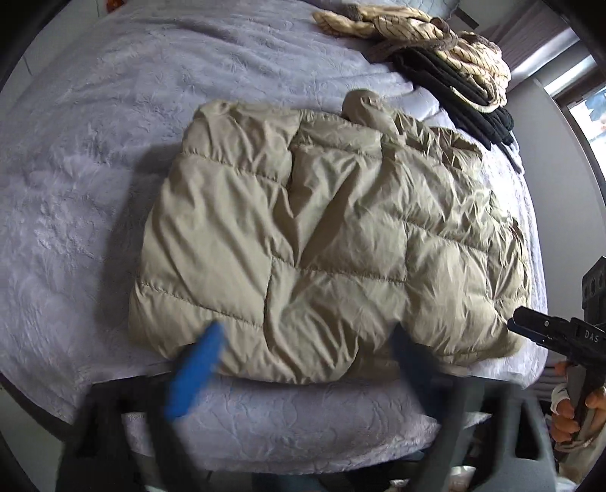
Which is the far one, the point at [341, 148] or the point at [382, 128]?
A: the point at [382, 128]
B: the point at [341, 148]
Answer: A: the point at [382, 128]
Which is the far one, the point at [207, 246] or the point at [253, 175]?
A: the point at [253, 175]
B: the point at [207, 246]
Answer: A: the point at [253, 175]
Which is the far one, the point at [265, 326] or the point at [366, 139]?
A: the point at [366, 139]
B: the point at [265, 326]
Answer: A: the point at [366, 139]
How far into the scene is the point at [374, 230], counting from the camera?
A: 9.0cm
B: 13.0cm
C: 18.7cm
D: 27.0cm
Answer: C: 18.7cm
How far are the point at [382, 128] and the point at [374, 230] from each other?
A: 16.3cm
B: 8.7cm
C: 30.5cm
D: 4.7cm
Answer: A: 16.3cm
